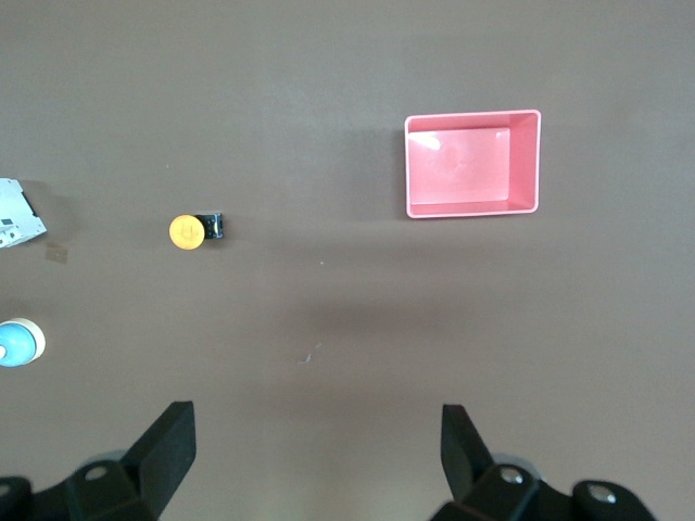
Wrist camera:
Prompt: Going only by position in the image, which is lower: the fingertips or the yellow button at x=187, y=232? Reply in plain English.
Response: In the image, the fingertips appear lower than the yellow button at x=187, y=232.

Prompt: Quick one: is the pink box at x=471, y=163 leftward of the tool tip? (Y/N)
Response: N.

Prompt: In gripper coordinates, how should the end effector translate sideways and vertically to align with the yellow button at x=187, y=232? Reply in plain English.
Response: To center the yellow button at x=187, y=232 on the tool axis, the gripper moves 167 millimeters to the left and 57 millimeters up.

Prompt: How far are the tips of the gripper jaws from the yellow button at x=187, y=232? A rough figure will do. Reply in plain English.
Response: Right now, the yellow button at x=187, y=232 is 357 millimeters from the gripper tips.

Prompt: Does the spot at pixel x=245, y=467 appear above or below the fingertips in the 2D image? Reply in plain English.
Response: The spot at pixel x=245, y=467 appears below the fingertips in the 2D image.

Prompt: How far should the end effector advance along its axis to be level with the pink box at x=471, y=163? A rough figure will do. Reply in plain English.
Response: To be level with the pink box at x=471, y=163, the gripper must still advance 369 millimeters.

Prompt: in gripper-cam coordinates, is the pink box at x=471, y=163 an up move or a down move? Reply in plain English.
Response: Seen from the hand camera, aiming at the pink box at x=471, y=163 calls for a shift up.

